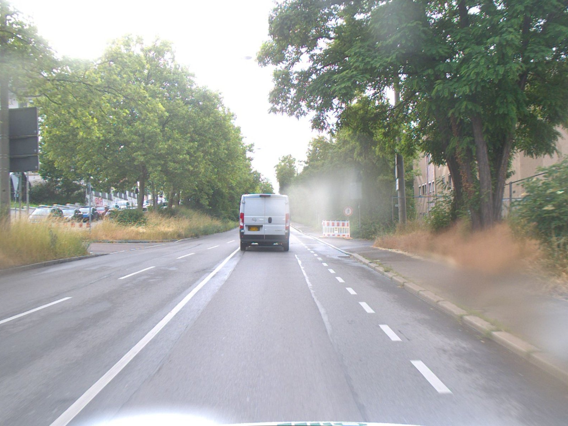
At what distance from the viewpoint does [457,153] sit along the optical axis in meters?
16.8

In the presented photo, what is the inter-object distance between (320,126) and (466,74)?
6792 mm

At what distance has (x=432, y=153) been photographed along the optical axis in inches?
783

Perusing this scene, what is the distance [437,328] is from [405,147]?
1758 centimetres

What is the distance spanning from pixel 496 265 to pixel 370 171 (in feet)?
83.9

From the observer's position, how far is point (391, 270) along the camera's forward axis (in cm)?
1434

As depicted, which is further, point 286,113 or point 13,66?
point 286,113

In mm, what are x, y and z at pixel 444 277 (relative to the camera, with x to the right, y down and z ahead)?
(3483, 1326, 12376)

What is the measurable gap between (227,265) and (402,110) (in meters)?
9.44

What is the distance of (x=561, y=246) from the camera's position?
9.74m

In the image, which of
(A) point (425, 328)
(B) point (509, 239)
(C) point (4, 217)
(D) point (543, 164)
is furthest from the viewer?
(C) point (4, 217)

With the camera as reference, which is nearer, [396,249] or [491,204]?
[491,204]

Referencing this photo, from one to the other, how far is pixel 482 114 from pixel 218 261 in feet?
29.4

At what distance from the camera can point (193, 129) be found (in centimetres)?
3932

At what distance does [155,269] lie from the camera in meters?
15.9

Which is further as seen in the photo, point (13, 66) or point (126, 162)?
point (126, 162)

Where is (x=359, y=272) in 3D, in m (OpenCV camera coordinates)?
(1.95, 1.48, 14.90)

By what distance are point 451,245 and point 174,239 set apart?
21.9 meters

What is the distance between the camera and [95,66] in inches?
636

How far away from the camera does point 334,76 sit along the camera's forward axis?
17.7 meters

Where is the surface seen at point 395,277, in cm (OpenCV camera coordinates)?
(259, 142, 1322)

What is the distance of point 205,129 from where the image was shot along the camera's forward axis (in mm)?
39435

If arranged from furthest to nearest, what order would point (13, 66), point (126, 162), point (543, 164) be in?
1. point (126, 162)
2. point (13, 66)
3. point (543, 164)
